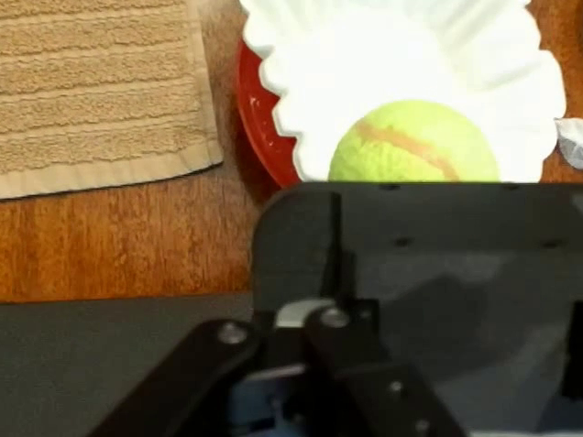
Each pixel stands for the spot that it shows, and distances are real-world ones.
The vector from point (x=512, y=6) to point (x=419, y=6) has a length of 4.2 cm.
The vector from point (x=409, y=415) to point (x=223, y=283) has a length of 25.7 cm.
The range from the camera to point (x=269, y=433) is 11.9 cm.
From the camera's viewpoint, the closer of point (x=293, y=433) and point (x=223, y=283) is point (x=293, y=433).
